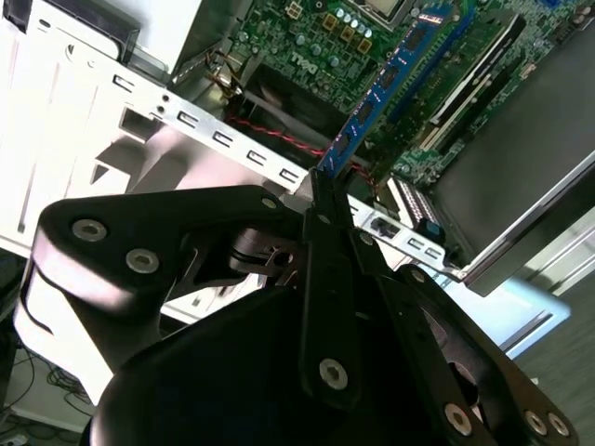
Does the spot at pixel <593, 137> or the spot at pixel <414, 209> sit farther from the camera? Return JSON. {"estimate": "spot at pixel <414, 209>"}
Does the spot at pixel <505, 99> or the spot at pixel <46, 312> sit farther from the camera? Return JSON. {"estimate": "spot at pixel <505, 99>"}
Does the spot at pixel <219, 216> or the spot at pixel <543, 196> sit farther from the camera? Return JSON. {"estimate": "spot at pixel <543, 196>"}
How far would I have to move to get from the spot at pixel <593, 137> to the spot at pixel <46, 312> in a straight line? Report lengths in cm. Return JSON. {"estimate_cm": 29.3}
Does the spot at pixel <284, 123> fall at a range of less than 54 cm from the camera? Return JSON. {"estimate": true}
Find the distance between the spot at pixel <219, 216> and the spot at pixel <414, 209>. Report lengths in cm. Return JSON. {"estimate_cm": 26.7}
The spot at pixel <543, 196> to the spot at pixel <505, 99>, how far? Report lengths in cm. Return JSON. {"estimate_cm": 15.7}
